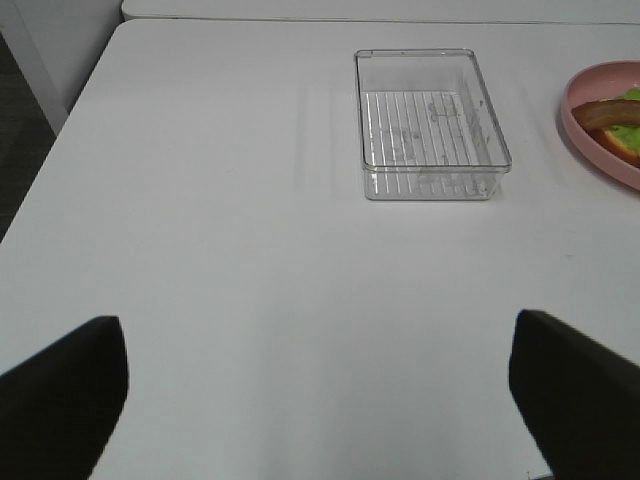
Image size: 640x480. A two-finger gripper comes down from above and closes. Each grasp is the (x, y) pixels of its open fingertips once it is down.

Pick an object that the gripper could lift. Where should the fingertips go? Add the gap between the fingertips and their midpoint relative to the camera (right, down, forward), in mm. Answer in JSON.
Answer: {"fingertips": [[454, 122], [494, 90]], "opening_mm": 76, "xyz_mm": [169, -121, 535]}

